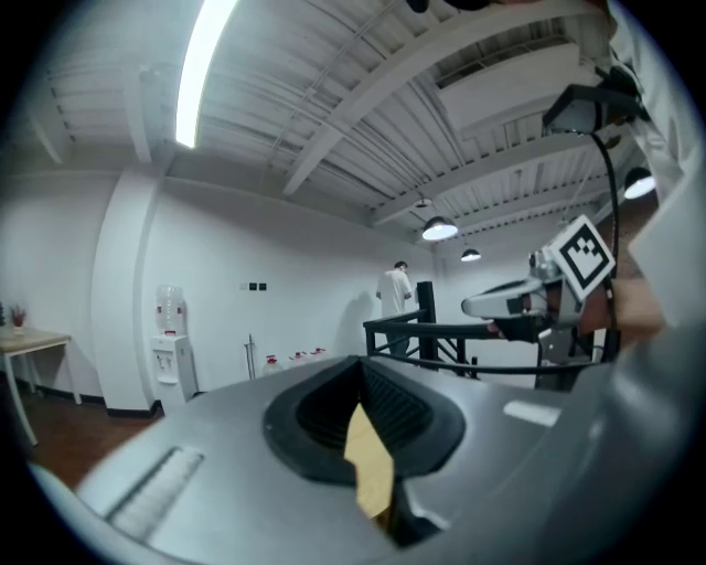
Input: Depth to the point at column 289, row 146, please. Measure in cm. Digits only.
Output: 148.0
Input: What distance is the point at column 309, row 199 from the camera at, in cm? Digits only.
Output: 223.6
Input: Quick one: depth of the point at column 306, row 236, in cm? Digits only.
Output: 222.8
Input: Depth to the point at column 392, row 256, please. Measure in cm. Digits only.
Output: 354.9
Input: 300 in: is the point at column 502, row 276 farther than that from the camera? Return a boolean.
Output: False
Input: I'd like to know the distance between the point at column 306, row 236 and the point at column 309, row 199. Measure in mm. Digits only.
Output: 576
